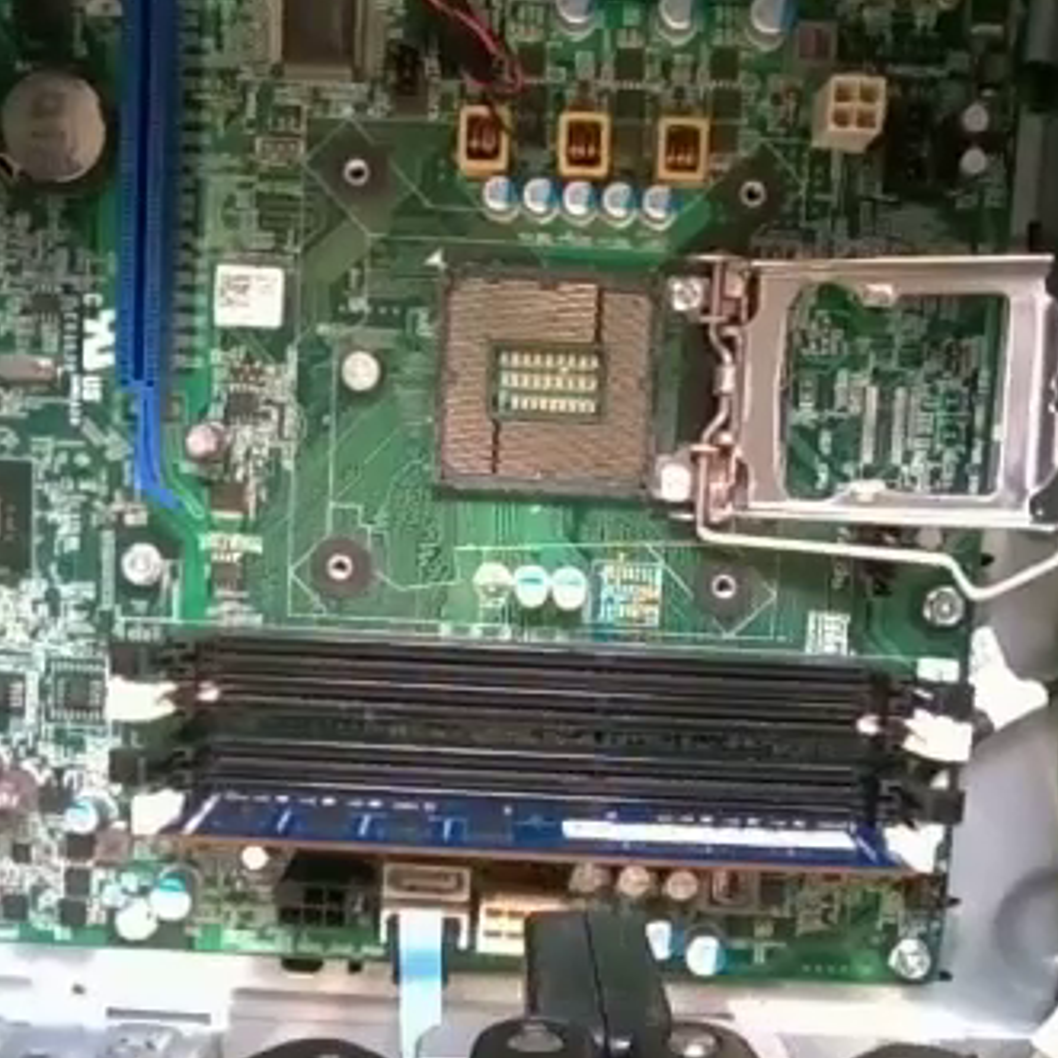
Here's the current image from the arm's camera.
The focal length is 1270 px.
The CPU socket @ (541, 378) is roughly 4.0 centimeters across.
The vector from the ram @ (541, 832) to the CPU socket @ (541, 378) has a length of 8.5 centimeters.
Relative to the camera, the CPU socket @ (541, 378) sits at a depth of 24.1 centimeters.
